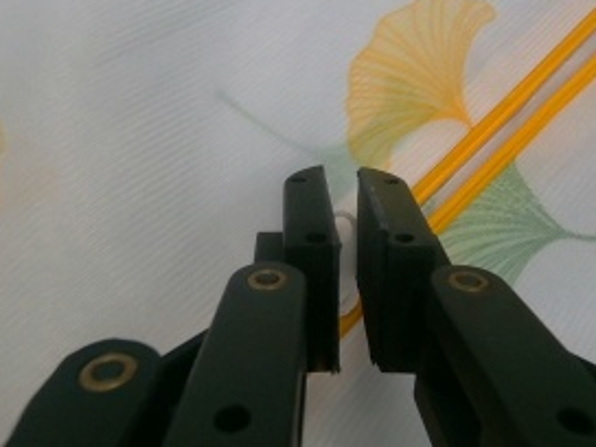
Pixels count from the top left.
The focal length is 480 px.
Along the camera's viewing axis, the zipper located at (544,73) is 12.6 cm out.
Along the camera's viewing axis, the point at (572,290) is 11.1 cm out.
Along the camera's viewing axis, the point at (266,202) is 11.3 cm out.
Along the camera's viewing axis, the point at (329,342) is 8.2 cm out.
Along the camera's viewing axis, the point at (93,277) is 10.6 cm out.
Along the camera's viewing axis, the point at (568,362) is 5.6 cm out.
